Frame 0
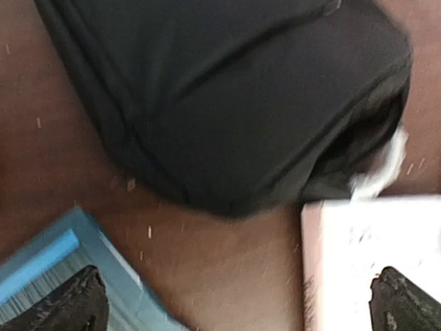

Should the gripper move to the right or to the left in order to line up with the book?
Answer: right
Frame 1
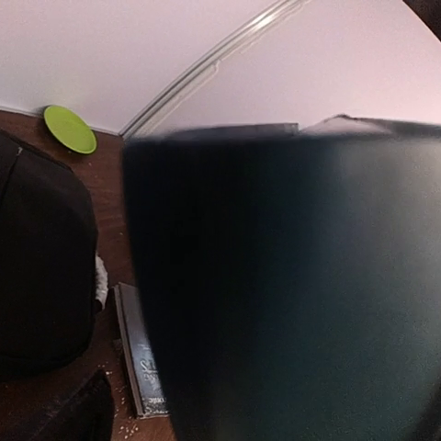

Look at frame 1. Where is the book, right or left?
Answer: left
